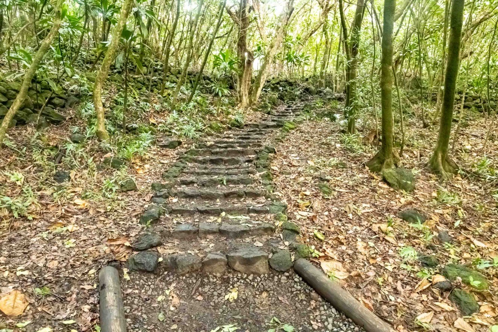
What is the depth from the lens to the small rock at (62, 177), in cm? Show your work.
Edges: (53, 176), (69, 177)
Actual span parallel to the image plane ≈ 26.7 cm
Span in pixels = √((69 - 53)² + (177 - 176)²) = 16 px
Focal length ≈ 290 px
Depth = focal length · actual span / span in pixels = 290 · 26.7 / 16 = 483.9 cm
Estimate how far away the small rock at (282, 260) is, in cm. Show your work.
Edges: (268, 262), (292, 262)
Actual span parallel to the image plane ≈ 27.1 cm
Span in pixels = 292 - 268 = 24 px
Depth = focal length · actual span / span in pixels = 290 · 27.1 / 24 = 327.5 cm
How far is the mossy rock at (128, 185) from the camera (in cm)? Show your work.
Edges: (120, 187), (137, 187)
Actual span parallel to the image plane ≈ 27.7 cm
Span in pixels = 137 - 120 = 17 px
Depth = focal length · actual span / span in pixels = 290 · 27.7 / 17 = 472.5 cm
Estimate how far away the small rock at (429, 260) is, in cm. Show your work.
Edges: (420, 261), (438, 261)
Actual span parallel to the image plane ≈ 21.6 cm
Span in pixels = 438 - 420 = 18 px
Depth = focal length · actual span / span in pixels = 290 · 21.6 / 18 = 348.0 cm
